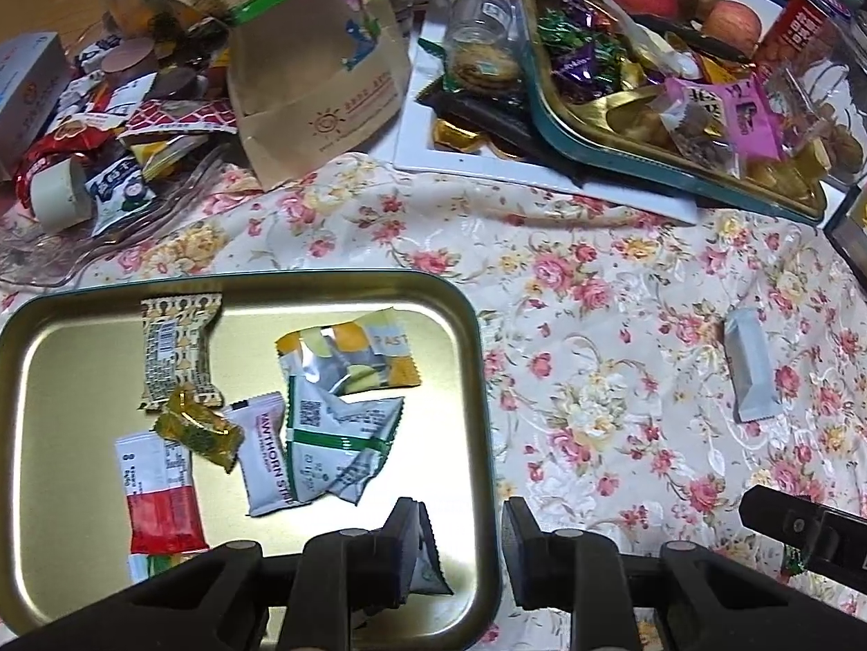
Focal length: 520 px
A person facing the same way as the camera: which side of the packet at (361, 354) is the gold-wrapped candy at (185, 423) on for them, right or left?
left
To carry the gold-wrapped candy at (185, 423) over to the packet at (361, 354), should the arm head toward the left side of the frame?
no
